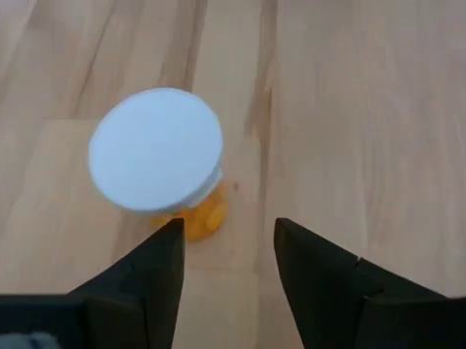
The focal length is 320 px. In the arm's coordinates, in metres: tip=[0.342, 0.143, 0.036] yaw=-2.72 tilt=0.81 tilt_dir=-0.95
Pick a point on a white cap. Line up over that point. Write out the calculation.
White cap: pixel (156, 148)
Going straight down, the gripper lands at: (239, 253)
Gap right in the image ≈ -0.020 m
Gap up in the image ≈ 0.021 m
Image right, in the arm's axes = (cos(yaw), sin(yaw)) = (cos(-2.72), sin(-2.72)) = (-0.912, -0.409)
Image up, in the arm's axes = (-sin(yaw), cos(yaw)) = (0.409, -0.912)
Move = gap right × image right + gap up × image up = -0.020 × (-0.912, -0.409) + 0.021 × (0.409, -0.912) = (0.027, -0.011) m
Target = tip + move = (0.342, 0.143) + (0.027, -0.011) = (0.369, 0.132) m
Distance to move = √(0.027² + (-0.011)²) = 0.029 m
Lined up already (within 0.02 m)? 0.029 ≥ 0.02, so no
